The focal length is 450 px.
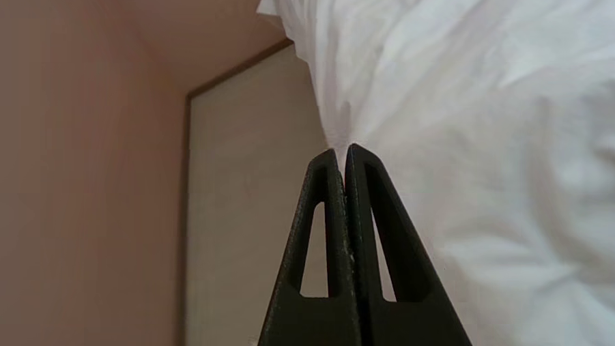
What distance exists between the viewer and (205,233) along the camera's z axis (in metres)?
1.29

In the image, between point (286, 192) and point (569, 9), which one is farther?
point (286, 192)

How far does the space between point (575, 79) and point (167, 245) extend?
1125 millimetres

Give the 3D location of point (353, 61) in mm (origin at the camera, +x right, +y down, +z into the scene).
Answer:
(62, -149, 601)

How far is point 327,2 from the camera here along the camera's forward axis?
0.76 meters

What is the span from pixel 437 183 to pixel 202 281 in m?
0.97

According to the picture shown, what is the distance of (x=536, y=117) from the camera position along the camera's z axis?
27.9cm

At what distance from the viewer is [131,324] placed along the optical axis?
960 mm

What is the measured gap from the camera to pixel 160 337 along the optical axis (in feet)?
3.36

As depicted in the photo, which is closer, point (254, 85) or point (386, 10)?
point (386, 10)

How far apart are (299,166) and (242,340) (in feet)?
1.66

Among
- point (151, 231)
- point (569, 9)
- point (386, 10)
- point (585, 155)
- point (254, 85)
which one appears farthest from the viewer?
point (254, 85)

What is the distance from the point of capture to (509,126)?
11.49 inches

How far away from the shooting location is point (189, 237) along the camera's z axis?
4.302 feet

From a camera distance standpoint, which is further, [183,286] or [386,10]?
[183,286]

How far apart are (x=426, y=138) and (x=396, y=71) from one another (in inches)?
6.61

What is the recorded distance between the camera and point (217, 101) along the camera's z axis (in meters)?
1.75

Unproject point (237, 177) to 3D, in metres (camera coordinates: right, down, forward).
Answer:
(-0.215, 0.013, 1.383)

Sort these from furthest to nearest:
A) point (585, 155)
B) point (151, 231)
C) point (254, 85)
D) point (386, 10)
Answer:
point (254, 85), point (151, 231), point (386, 10), point (585, 155)

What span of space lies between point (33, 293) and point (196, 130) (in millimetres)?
989

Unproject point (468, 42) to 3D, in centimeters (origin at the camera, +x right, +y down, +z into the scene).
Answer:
(14.8, -12.0, 41.1)

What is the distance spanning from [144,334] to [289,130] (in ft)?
2.38

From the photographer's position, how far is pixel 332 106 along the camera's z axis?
630mm
